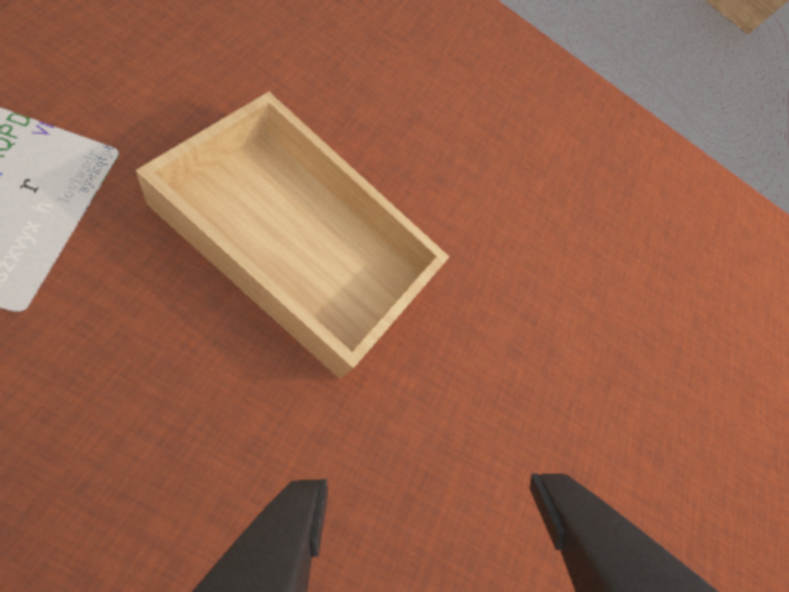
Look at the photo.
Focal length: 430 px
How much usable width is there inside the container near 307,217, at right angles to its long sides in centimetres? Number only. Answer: 6.7
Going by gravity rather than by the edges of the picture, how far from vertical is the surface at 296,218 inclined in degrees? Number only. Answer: 90
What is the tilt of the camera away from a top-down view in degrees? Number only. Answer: 28
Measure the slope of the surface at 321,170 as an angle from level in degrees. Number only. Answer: 89
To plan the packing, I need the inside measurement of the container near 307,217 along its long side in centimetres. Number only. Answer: 11.3
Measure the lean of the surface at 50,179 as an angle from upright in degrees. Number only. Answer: 90
